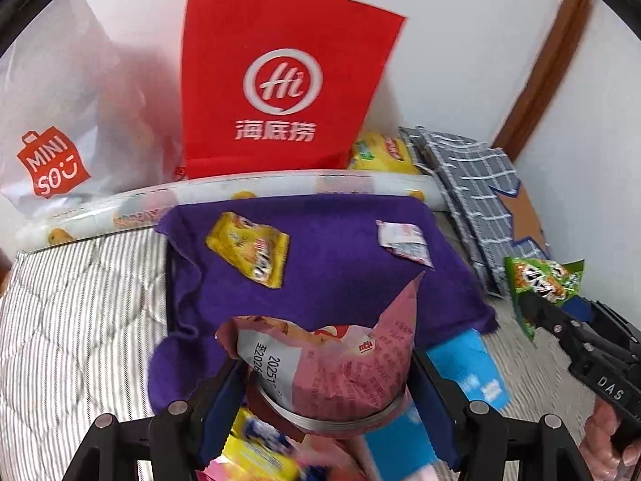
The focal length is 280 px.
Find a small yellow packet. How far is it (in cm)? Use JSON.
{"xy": [247, 253], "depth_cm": 25.0}
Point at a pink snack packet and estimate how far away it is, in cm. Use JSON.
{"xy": [333, 365], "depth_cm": 9.0}
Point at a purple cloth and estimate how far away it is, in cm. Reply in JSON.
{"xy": [333, 238], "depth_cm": 33.0}
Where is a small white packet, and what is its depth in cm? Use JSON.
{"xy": [404, 238], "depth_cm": 33.5}
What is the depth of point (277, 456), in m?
0.146
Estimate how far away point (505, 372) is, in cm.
29.1
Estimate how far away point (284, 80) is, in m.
0.240
